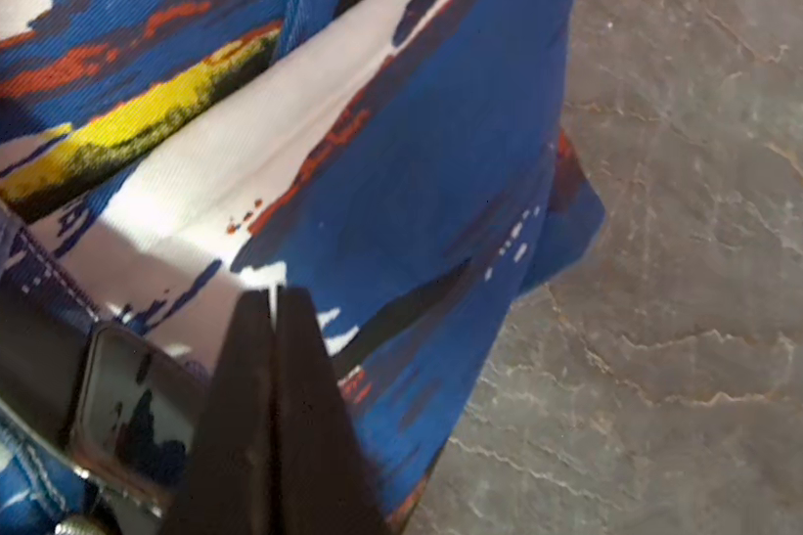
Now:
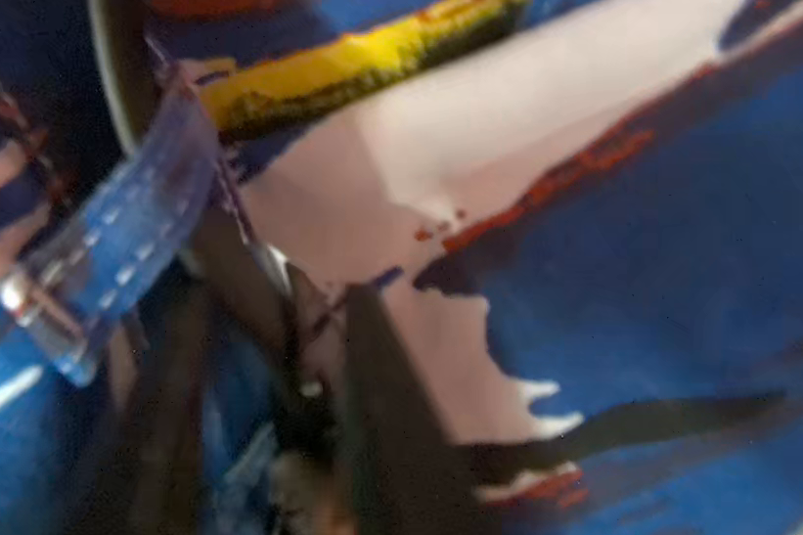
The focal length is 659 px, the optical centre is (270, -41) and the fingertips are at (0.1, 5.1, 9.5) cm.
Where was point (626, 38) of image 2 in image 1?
[342, 50]
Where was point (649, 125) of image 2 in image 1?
[365, 105]
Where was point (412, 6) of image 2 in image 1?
[201, 54]
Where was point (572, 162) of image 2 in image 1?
[324, 143]
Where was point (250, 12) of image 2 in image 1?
[80, 79]
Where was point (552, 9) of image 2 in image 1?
[294, 40]
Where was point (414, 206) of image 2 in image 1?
[223, 207]
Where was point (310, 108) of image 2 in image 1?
[135, 148]
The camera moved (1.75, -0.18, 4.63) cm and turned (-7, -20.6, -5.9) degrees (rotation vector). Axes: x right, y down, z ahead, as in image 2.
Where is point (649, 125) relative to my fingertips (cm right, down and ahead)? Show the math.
Same point in image 1: (365, 105)
Lens distortion: small, but non-square pixels can throw off triangulation
Estimated depth ≈ 12.1 cm
Right of the camera ≈ 7.0 cm
Down from the camera ≈ 2.9 cm
Offset = (right, down, depth) − fingertips = (7.0, 2.9, 12.1) − (0.1, 5.1, 9.5) = (6.9, -2.2, 2.6) cm
If I closed now, would that point be between the fingertips? no
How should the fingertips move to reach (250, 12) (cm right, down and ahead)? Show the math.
Same point in image 1: (80, 79)
Lens distortion: small
Corrected for the turn = (80, 79) rotated by (7, 20.6, 5.9) degrees = (316, -14)
Parallax in x = 316 − 250 = 66 px
Pixels from centre = 316 − 270 = 46 px
Depth = (focal length × move right − pixels from centre × move ahead) ÷ parallax = (659 × 1.75 − 46 × 4.63) ÷ 66 = (1153.25 − 212.98) ÷ 66 = 940.27 ÷ 66 = 14.2 cm
Right of the camera = (x − centre x) × depth ÷ focal length = (250 − 270) × 14.2 ÷ 659 = -0.4 cm
Down from the camera = (y − centre y) × depth ÷ focal length = (12 − (-41)) × 14.2 ÷ 659 = 1.1 cm
Offset = (right, down, depth) − fingertips = (-0.4, 1.1, 14.2) − (0.1, 5.1, 9.5) = (-0.5, -4.0, 4.7) cm
If I closed now, would that point be between the fingertips? no
